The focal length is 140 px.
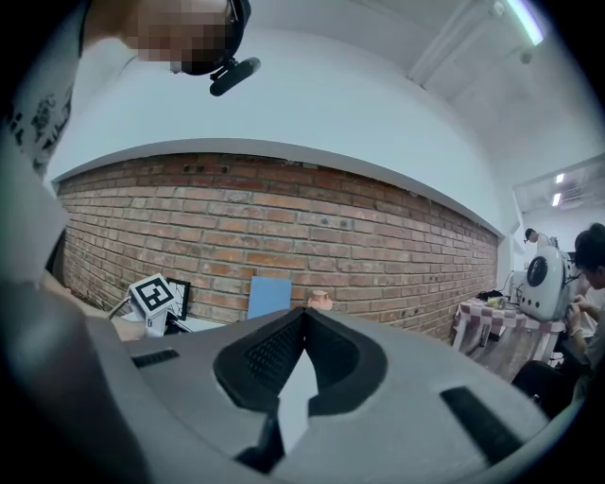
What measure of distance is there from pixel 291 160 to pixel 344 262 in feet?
1.56

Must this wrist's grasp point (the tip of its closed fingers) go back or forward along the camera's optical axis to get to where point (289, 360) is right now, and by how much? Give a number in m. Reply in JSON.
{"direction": "back", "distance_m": 0.024}

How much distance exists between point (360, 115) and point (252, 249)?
768mm

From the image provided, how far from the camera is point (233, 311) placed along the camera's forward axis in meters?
0.48

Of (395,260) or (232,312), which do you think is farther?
(395,260)

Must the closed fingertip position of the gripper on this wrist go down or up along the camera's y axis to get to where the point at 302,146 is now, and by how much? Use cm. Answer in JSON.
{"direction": "up", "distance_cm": 38.2}

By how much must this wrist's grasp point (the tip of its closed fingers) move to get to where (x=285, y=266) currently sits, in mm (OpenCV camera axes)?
(-67, 48, 430)

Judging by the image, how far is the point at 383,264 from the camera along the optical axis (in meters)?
0.61

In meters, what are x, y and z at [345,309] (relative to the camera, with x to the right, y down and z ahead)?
(0.174, 0.297, 0.558)

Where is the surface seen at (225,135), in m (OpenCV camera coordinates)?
(-0.283, -0.374, 0.408)

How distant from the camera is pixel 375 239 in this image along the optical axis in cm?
61.8

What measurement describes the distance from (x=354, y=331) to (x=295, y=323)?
4.1 cm

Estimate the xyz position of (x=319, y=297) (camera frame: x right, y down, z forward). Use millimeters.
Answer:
(49, 193, 455)

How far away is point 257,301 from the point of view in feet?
1.56

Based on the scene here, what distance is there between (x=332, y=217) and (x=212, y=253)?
0.50m

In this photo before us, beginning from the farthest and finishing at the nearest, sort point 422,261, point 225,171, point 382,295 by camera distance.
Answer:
1. point 422,261
2. point 382,295
3. point 225,171

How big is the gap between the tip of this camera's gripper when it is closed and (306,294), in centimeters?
46.3

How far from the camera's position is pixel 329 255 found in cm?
57.1

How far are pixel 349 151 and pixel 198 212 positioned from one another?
643mm

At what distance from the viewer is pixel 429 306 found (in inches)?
25.29

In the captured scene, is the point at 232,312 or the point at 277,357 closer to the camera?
the point at 277,357

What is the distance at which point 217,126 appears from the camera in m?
0.41

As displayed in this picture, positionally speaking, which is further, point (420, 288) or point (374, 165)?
point (420, 288)

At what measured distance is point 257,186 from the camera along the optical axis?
551 millimetres

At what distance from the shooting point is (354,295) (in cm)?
57.1

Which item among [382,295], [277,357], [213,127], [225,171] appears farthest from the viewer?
[382,295]

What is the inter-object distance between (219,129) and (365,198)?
0.68 m
